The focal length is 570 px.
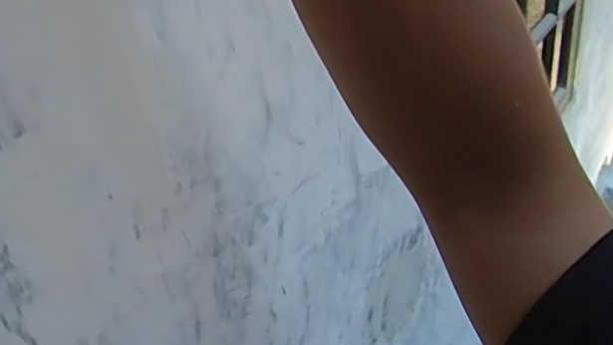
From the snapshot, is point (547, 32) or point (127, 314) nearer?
point (127, 314)

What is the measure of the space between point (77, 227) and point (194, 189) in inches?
3.21

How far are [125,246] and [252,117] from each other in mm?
122

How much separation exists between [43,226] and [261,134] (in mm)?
162

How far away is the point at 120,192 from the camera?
13.17 inches

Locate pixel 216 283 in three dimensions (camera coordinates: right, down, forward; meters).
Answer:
(-0.064, 0.081, 0.424)

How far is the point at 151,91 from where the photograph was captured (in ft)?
1.096

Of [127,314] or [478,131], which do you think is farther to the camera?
[127,314]

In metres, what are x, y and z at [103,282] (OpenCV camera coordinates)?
(-0.114, 0.063, 0.340)

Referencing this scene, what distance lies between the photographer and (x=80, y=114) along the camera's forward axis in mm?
304

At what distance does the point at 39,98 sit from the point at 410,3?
0.186 metres

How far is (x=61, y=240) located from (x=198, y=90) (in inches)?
4.59

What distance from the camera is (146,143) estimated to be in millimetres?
340

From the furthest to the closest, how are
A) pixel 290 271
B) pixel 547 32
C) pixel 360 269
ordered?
pixel 547 32 → pixel 360 269 → pixel 290 271

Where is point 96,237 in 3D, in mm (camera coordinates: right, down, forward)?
(-115, 36, 330)

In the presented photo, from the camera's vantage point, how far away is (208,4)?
0.353 meters

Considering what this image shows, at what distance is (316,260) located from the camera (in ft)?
1.744

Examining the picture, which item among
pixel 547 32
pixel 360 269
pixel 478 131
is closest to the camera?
pixel 478 131

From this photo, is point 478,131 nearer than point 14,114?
Yes

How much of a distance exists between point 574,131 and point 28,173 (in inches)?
62.16

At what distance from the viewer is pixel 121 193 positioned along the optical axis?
1.099 feet

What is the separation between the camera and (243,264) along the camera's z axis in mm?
442

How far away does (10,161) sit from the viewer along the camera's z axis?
0.281m
